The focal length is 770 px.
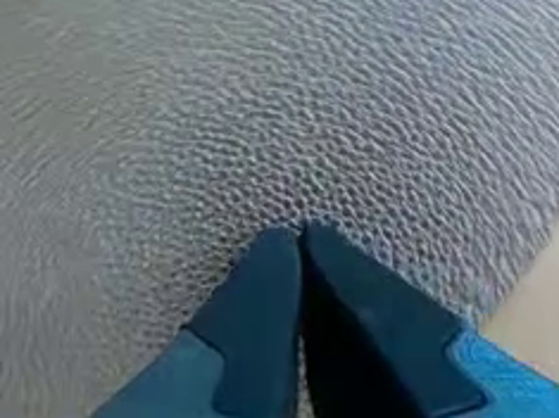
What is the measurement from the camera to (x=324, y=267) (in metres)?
0.091

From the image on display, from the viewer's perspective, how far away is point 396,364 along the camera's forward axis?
0.226ft

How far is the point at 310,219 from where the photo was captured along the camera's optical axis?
99 mm

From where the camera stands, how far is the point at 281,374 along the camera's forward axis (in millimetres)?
68

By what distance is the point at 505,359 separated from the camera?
71mm

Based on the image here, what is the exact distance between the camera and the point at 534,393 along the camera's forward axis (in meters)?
0.065

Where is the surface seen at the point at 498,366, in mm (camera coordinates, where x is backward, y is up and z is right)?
(-69, -14, 19)

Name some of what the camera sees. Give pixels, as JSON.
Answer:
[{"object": "round mat", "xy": [203, 27]}]

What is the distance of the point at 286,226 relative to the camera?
0.099 m

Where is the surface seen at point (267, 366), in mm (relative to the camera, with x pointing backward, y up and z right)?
(-68, -14, -1)

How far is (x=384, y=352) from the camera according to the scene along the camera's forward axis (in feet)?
0.235
